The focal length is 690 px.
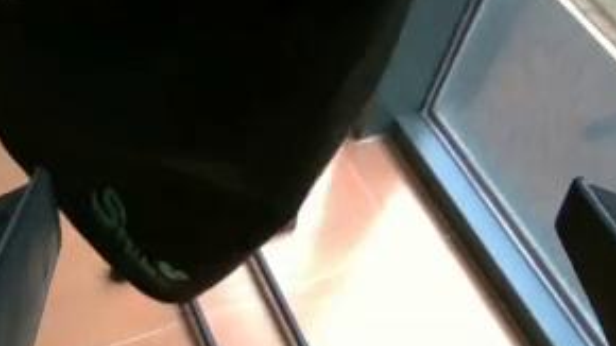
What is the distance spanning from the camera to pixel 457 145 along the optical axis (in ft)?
5.170

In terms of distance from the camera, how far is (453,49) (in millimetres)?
1498

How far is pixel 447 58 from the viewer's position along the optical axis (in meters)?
1.535

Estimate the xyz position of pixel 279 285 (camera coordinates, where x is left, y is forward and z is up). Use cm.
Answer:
(5.9, 134.5, -22.5)

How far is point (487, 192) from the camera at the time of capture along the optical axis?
151.9 centimetres

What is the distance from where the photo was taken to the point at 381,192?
61.43 inches

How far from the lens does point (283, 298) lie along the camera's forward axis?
1.326 meters

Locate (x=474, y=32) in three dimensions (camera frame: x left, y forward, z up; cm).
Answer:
(-32.7, 141.7, 27.4)

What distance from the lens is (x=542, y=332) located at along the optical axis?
1.345 metres

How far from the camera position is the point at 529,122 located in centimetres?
135.6

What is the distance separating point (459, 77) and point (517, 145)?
197 millimetres

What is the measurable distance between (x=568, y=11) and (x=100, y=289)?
0.965 meters

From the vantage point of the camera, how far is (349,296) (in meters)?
1.365

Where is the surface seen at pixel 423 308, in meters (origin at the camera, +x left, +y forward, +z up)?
(-0.230, 1.380, -0.276)

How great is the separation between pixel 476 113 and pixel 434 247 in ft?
0.971
